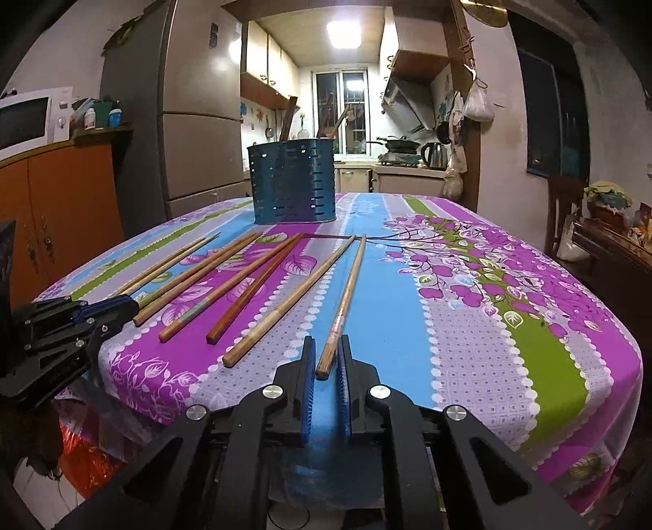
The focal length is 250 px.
estimated depth of the spot at pixel (x=422, y=290)	190 millimeters
camera-to-fridge @ (x=192, y=122) distance	771 millimeters
the spot at pixel (x=396, y=262) vs the spot at pixel (x=355, y=339) depth delta	99 millimeters
depth at the spot at pixel (x=121, y=248)	381 millimeters
the spot at pixel (x=342, y=168) distance to camera	2822 millimeters
the spot at pixel (x=357, y=469) z-depth	80 millimeters
the spot at pixel (x=282, y=120) z-depth	2944 millimeters
